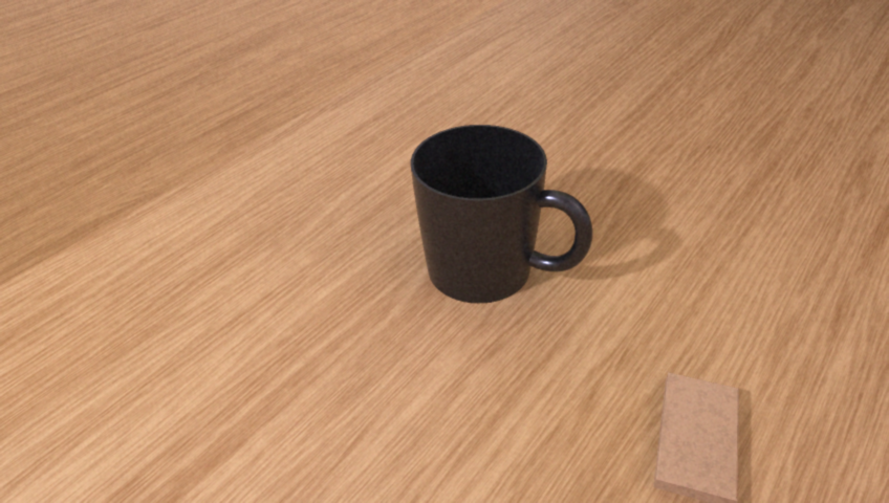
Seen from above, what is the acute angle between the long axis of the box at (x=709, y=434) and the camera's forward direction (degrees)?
21
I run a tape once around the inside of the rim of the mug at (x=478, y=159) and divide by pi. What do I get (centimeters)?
7.3
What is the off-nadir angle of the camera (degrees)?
49
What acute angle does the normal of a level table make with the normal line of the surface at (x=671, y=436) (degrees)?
0
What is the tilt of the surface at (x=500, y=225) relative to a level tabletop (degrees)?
87
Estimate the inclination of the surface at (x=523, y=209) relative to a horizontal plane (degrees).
87
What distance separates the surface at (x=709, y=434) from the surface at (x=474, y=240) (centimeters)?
15.1
